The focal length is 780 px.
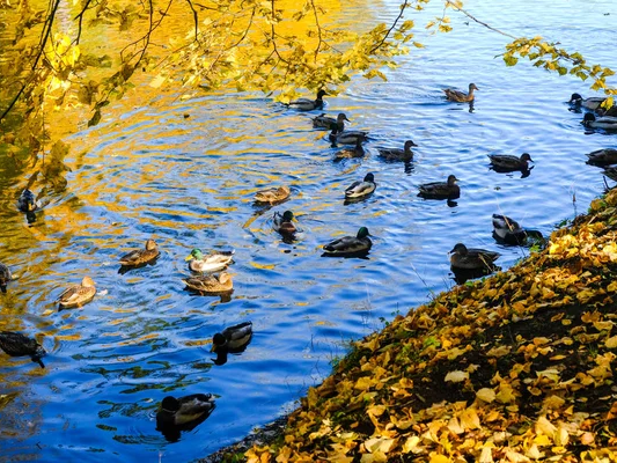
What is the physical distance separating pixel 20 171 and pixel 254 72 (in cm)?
1220

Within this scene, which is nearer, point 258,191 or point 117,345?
point 117,345

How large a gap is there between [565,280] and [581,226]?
2.49 meters

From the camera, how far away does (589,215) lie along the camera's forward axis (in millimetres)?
11267

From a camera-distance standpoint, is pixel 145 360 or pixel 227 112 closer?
pixel 145 360

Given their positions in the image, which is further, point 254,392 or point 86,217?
point 86,217

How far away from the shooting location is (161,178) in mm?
18133

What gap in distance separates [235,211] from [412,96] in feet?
29.4

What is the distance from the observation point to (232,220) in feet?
52.6

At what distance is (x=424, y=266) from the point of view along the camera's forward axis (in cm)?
1383

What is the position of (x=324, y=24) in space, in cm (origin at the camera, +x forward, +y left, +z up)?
(3047, -63, 802)

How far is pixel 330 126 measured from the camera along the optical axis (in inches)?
818

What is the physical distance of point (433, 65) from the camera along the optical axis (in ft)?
86.7

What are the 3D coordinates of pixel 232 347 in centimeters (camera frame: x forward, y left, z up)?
(1144, 111, -170)

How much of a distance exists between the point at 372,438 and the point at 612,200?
6.73 metres

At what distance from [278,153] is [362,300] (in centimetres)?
750

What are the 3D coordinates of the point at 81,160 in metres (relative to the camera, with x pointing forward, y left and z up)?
(19.61, 5.68, 1.78)

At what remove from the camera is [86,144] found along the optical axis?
20.7 metres

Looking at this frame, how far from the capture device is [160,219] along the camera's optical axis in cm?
1621

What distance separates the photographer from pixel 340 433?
6.41m

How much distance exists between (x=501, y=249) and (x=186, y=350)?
19.9ft

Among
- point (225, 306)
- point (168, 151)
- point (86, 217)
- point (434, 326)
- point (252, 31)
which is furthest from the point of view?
point (252, 31)

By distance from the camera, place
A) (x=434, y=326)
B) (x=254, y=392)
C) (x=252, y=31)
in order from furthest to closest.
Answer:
(x=252, y=31) → (x=254, y=392) → (x=434, y=326)
